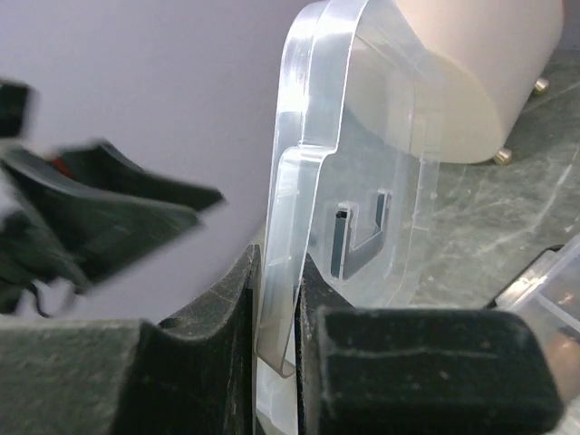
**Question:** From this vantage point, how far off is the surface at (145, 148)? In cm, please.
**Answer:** About 64.6 cm

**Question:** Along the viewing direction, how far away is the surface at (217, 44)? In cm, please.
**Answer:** About 64.6 cm

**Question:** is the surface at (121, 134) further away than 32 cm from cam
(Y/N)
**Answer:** Y

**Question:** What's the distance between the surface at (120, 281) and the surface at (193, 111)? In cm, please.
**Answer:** About 36.6 cm

